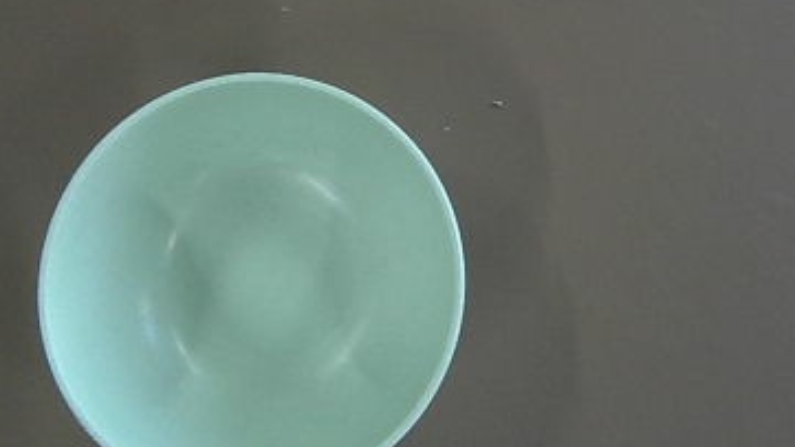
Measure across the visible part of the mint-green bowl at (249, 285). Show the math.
Actual size ≈ 13.5 cm
Edges: (38, 289), (465, 289)
Size in pixels = 465 - 38 = 427 px
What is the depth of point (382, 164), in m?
0.351
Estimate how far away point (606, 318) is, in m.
0.381
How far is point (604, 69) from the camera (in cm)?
40.0
